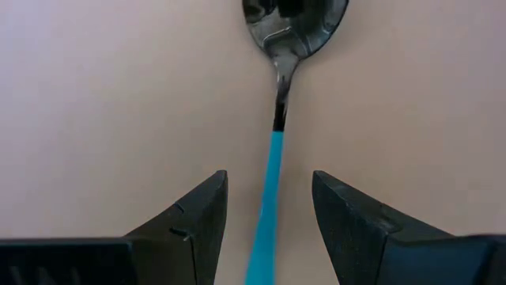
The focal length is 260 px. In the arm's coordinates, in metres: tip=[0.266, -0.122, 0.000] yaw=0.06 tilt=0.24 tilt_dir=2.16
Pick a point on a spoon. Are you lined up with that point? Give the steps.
Spoon: at (276, 119)
Where the gripper would land: (277, 176)
Error right in the picture ≈ -0.001 m
Error up in the picture ≈ 0.028 m
Picture right, in the arm's axes = (cos(yaw), sin(yaw)) = (cos(0.06), sin(0.06)) = (0.998, 0.060)
Picture up, in the arm's axes = (-sin(yaw), cos(yaw)) = (-0.060, 0.998)
Move = error right * picture right + error up * picture up = -0.001 * (0.998, 0.060) + 0.028 * (-0.060, 0.998) = (-0.003, 0.028) m
New position = tip + move = (0.266, -0.122) + (-0.003, 0.028) = (0.263, -0.094) m
Distance to move = sqrt((-0.003)^2 + 0.028^2) = 0.028 m
Lined up (within 0.02 m)? 0.028 >= 0.02, so no
